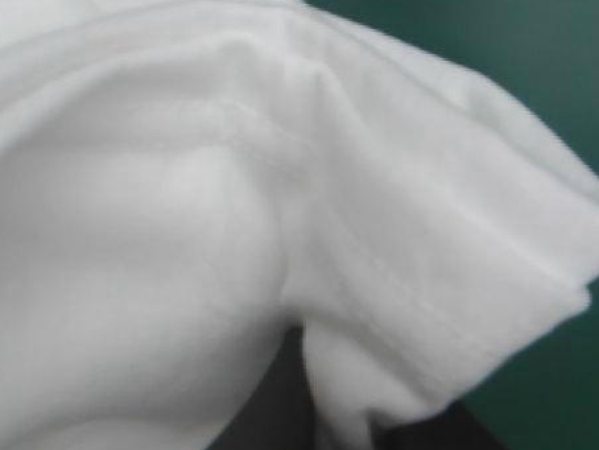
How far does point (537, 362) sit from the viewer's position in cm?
14.2

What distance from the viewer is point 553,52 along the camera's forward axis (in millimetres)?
116

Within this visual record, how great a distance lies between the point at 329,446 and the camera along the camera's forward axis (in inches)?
3.85

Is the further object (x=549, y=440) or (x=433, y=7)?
(x=549, y=440)

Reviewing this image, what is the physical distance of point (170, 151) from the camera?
0.118 metres

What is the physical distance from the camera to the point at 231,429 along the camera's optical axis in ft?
0.283

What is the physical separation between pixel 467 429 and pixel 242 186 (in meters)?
0.057

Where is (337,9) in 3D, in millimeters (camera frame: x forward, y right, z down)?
(118, 7, -39)

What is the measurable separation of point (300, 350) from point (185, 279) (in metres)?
0.026

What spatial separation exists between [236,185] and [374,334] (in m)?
0.036

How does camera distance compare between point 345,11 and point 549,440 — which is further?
point 549,440

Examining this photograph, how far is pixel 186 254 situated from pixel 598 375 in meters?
0.093

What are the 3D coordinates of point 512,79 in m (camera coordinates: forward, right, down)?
(0.119, 0.040, -0.027)

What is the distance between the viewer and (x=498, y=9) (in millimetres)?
114

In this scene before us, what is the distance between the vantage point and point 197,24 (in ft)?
0.363

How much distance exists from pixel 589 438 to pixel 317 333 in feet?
0.262

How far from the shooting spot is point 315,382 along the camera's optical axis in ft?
0.320

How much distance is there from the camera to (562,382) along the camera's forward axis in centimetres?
14.4

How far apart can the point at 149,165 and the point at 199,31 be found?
25 mm

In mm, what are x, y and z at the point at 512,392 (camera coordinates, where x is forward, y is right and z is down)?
(146, 48, 38)
